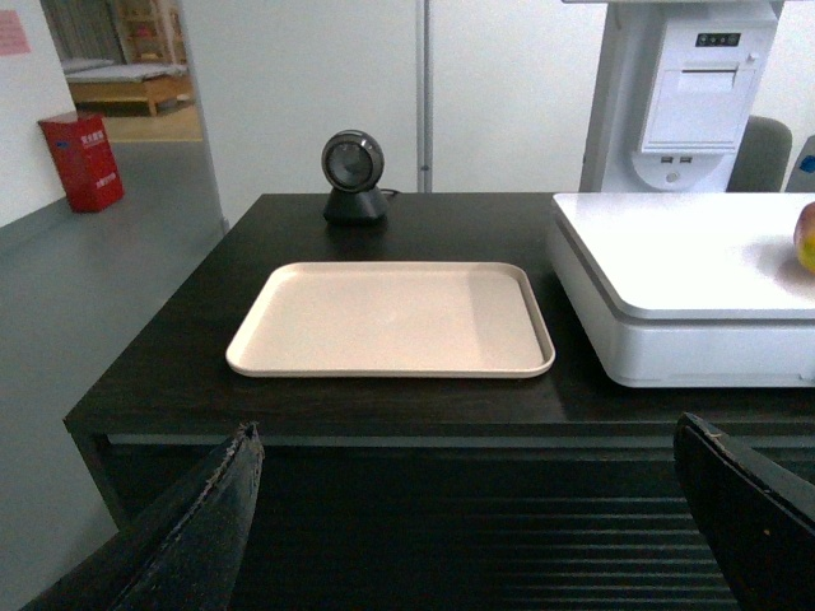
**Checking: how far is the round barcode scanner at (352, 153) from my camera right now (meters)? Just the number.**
0.728

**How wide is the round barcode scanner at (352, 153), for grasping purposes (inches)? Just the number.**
3.0

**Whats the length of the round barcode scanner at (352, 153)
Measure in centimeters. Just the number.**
13.2

